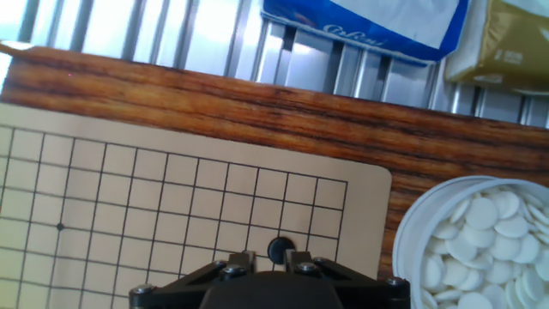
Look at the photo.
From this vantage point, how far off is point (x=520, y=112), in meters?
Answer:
It's roughly 0.313 m from the lens.
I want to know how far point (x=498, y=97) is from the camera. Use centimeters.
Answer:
The depth is 31.3 cm.
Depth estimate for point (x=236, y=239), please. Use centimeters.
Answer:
The depth is 29.9 cm.
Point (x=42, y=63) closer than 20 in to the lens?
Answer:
Yep.
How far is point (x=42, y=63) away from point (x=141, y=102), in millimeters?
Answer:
Somewhere around 79 mm.
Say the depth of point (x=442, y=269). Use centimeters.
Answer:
Roughly 26.1 cm.
